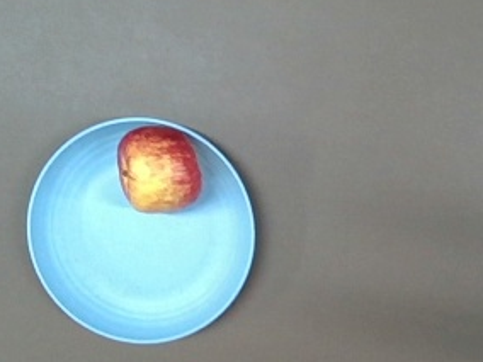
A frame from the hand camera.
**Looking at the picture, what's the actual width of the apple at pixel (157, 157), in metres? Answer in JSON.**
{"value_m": 0.063}

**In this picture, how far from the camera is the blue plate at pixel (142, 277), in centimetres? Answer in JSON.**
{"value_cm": 60.0}

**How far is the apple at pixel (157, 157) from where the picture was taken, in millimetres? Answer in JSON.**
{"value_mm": 522}

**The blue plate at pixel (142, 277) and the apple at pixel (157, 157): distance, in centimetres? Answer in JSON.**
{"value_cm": 13.2}

